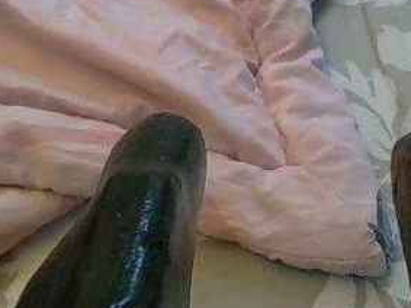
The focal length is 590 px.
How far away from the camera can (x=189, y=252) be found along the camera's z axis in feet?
0.29

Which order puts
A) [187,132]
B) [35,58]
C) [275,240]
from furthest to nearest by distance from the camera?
[35,58]
[275,240]
[187,132]

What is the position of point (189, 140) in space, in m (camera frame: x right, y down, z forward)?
(-0.003, -0.002, 0.098)

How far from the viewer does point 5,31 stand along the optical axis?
0.34 metres

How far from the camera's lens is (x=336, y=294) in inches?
10.43

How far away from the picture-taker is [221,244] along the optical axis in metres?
0.28

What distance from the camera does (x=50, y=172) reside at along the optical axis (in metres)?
0.29

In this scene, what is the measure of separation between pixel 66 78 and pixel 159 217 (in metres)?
0.26

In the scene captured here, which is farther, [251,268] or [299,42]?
[299,42]

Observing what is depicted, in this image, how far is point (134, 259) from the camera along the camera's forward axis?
65mm

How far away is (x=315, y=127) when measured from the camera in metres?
0.31

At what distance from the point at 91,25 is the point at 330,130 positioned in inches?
5.84

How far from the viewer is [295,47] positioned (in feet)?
1.14

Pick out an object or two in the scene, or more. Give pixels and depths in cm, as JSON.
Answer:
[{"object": "pink blanket", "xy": [77, 45], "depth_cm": 32.4}]

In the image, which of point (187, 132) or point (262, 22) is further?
point (262, 22)

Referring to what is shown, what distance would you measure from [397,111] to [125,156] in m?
0.28

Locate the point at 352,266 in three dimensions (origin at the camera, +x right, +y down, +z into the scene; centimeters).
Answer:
(6.6, 5.1, 26.4)

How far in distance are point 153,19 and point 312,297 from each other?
185mm
